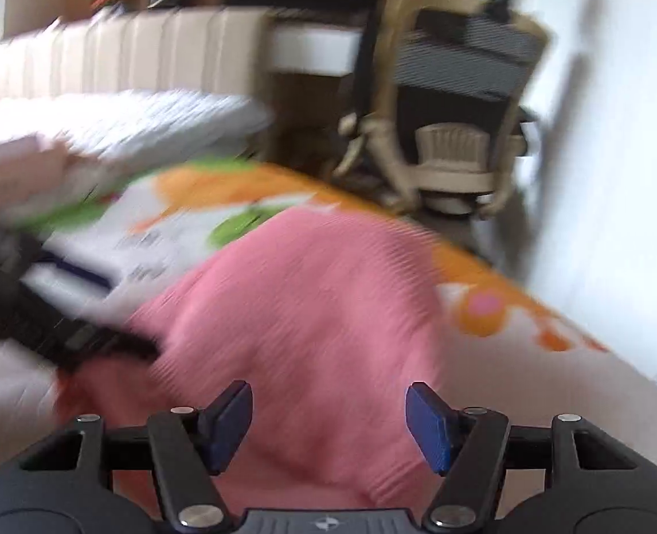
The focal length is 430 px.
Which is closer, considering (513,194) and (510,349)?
(510,349)

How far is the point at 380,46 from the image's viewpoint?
856 mm

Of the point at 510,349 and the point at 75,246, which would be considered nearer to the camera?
the point at 510,349

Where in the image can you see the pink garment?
(298, 314)

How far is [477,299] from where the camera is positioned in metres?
0.32

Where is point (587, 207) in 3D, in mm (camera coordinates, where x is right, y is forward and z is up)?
(580, 834, 140)

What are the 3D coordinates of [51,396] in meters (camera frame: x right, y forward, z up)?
(-0.163, 0.206, -0.073)

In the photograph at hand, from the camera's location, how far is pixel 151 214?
1.535 ft

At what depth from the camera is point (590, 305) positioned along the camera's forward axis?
0.77m

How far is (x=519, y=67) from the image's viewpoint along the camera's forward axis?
952 mm

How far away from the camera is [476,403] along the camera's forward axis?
0.23m

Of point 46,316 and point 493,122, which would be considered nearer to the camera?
point 46,316

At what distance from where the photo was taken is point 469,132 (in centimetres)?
103.3

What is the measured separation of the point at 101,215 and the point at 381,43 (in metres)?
0.70

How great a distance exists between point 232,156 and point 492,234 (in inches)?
37.34

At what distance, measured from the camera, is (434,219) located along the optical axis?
166.4cm

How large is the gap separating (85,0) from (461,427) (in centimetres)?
249.4

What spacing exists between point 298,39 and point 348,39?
0.17 meters
